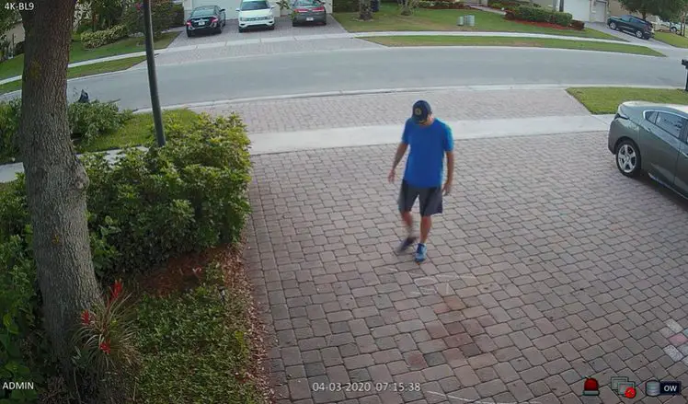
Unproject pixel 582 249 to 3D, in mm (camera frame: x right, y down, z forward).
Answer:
(2751, 551, 7129)

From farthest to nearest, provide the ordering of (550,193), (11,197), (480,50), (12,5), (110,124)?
(480,50), (110,124), (550,193), (11,197), (12,5)

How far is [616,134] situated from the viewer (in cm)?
1002

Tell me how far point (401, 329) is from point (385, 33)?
2368 cm

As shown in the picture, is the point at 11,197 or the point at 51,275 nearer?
the point at 51,275

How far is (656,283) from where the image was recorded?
21.3 feet

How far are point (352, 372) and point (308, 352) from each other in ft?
1.56

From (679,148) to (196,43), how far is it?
70.7ft

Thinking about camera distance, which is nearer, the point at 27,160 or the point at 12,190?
the point at 27,160

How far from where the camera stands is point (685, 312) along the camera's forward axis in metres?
5.98

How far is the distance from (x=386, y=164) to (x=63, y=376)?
20.8ft

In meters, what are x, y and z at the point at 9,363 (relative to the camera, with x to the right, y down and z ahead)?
(-2.40, 1.16, 4.45)

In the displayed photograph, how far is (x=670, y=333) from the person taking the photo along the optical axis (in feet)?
18.5

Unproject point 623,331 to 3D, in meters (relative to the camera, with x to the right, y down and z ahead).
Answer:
(2.54, 1.18, 5.63)

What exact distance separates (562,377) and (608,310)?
50.1 inches

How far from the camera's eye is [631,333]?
18.4 ft

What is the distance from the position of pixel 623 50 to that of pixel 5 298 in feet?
92.3

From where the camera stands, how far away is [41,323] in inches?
208

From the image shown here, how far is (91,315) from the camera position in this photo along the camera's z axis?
187 inches

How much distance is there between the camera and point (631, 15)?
140ft

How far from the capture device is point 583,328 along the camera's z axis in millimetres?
5656

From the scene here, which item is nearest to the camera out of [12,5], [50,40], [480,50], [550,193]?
[50,40]

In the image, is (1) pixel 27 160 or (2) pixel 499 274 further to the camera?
(2) pixel 499 274
